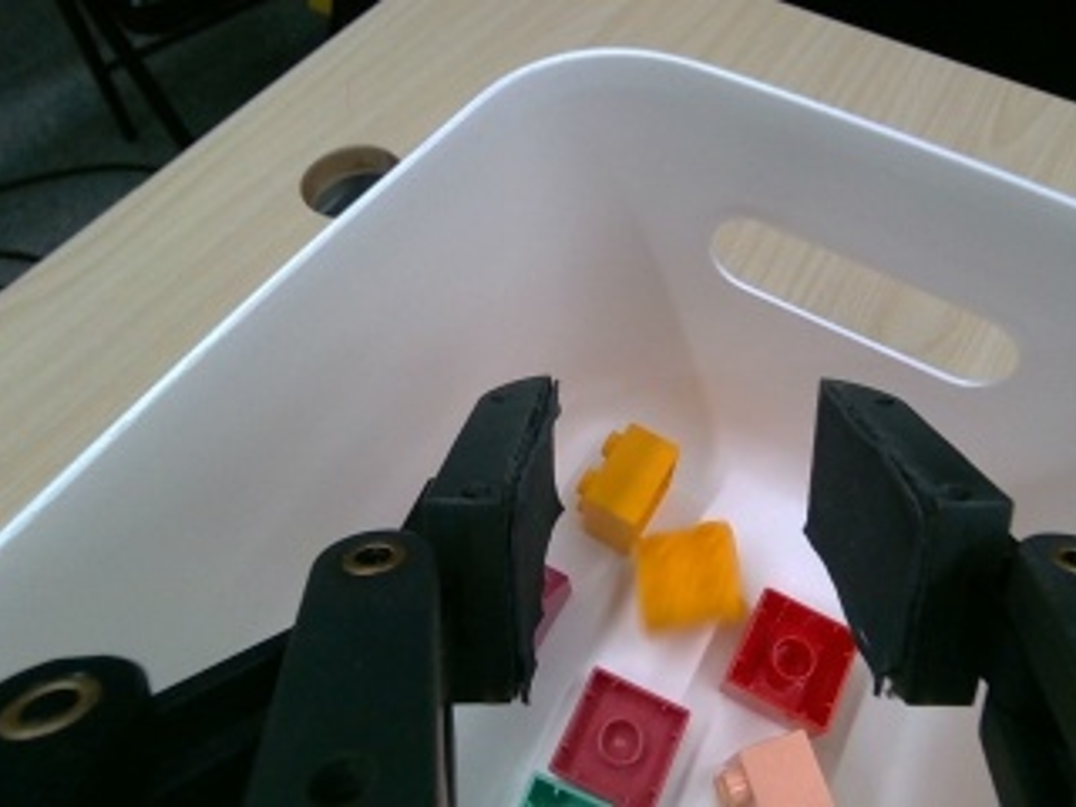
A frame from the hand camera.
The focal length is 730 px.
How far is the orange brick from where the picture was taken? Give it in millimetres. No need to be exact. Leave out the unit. 232
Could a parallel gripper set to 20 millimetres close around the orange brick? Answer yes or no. No.
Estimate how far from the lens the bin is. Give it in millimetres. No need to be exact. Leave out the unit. 165
